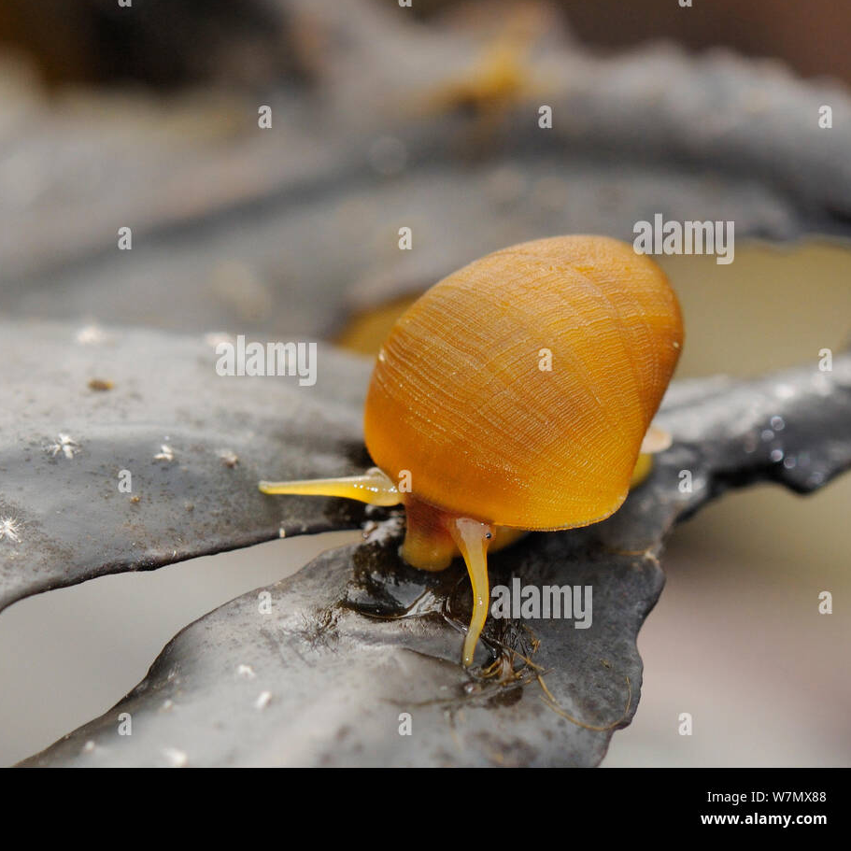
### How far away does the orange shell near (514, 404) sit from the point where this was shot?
about 0.051 meters

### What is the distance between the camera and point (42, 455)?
about 0.055 meters

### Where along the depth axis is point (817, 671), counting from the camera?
about 0.059 meters

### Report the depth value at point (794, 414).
about 0.062 meters

